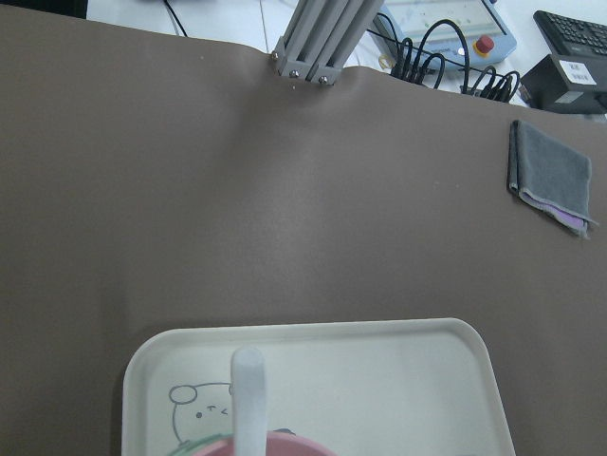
Q1. The spot at column 302, row 327 or the spot at column 344, row 75, which one's closer?
A1. The spot at column 302, row 327

Q2. Okay, the spot at column 544, row 220 versus the spot at column 239, row 165: which one's closer to the camera?
A2. The spot at column 239, row 165

Q3. Find the distance between the spot at column 507, row 30 and the camera. No need to be exact.
A3. 823mm

Q4. Say the depth of the spot at column 485, row 133. No need to be exact.
A4. 554mm

Q5. Guess how far the spot at column 516, row 85 is from the lens. No need to be exact.
A5. 680mm

Q6. Kindly provide the distance between the spot at column 544, row 220 and the spot at column 485, row 133. No need to be exact.
A6. 129mm

Q7. What is the true 3D distance from the spot at column 239, row 165 to the spot at column 302, row 327? No need to be exact.
A7. 151mm

